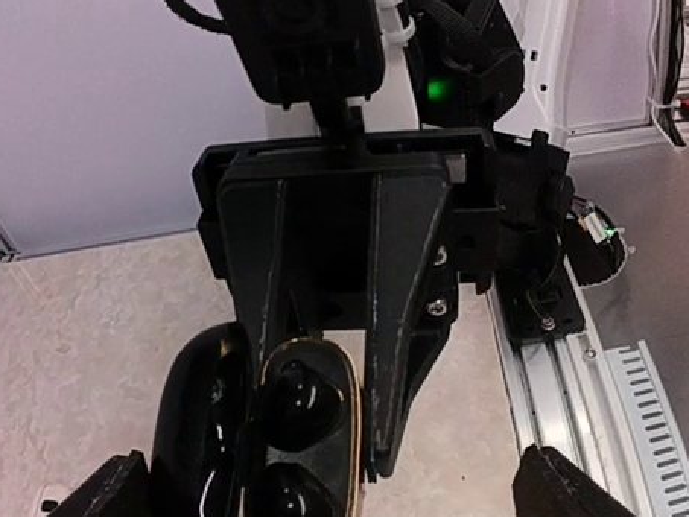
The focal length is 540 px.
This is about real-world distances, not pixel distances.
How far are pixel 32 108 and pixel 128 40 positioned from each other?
0.184 metres

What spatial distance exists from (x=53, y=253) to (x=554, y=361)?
672mm

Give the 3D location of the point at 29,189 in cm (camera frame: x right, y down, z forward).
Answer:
(-47.7, -9.8, 71.4)

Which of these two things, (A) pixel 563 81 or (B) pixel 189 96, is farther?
(B) pixel 189 96

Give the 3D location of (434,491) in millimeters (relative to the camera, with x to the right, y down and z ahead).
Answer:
(67, 174, 372)

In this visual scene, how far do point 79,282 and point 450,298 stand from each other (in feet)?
1.985

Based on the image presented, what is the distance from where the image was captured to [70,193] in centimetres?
72.2

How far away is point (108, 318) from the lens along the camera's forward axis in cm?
58.1

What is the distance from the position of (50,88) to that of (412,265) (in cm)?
65.7

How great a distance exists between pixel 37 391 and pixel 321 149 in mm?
516

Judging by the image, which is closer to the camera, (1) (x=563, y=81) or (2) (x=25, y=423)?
(1) (x=563, y=81)

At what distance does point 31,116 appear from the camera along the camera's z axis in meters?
0.631

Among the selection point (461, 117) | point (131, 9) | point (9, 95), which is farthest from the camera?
point (9, 95)

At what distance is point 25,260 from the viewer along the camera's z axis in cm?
71.0

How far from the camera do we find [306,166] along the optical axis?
0.159 m

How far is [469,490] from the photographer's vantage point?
36.6cm

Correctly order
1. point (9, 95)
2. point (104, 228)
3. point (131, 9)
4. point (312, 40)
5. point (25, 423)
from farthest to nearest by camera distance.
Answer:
point (104, 228) → point (9, 95) → point (131, 9) → point (25, 423) → point (312, 40)

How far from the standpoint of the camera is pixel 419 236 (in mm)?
138

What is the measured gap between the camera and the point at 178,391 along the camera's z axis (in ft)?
0.332

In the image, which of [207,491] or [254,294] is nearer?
[207,491]

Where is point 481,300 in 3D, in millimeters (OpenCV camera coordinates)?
(128, 40, 494)

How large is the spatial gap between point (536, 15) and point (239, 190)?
32.3cm

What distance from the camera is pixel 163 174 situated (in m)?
0.699
